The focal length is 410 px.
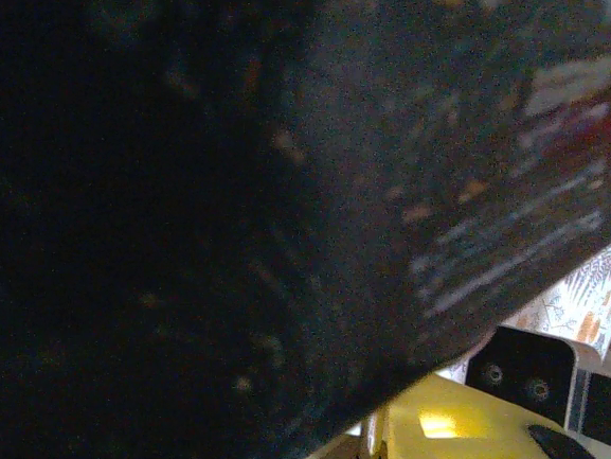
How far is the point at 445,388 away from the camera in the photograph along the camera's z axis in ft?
0.245

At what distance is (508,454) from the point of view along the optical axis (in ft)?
0.189

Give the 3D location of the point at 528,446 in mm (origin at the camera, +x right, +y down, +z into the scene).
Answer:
(32, 31, 58)

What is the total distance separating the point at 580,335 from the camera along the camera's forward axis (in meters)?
0.421

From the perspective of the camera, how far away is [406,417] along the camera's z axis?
6.7 centimetres

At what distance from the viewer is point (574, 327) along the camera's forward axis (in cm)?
39.9

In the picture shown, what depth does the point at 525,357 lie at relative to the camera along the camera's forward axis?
0.531ft

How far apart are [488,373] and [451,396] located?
0.116 meters

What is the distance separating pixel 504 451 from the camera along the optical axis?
58 millimetres

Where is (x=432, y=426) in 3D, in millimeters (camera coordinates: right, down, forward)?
(22, 34, 71)

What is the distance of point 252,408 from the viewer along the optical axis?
0.045 m

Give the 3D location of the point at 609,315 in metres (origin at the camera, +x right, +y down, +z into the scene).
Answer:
(0.359, 0.101, 0.478)

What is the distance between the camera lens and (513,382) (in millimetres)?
163

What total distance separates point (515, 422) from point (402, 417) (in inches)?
0.68

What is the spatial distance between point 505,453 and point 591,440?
11.9cm
